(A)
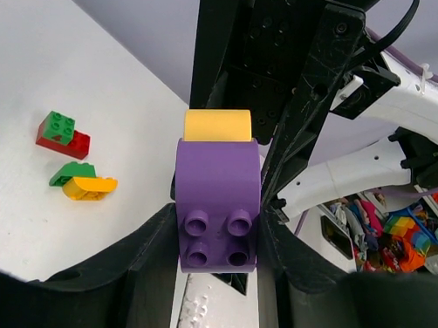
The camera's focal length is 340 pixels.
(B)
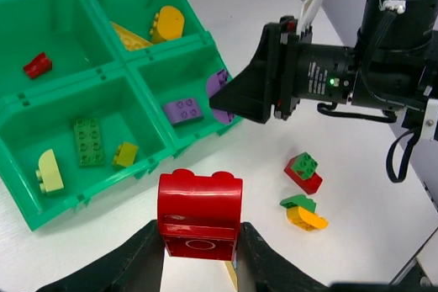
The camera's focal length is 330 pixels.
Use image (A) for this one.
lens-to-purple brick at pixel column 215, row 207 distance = 5 inches
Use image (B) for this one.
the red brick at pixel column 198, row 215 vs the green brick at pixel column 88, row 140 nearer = the red brick
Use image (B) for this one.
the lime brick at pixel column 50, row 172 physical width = 1 inch
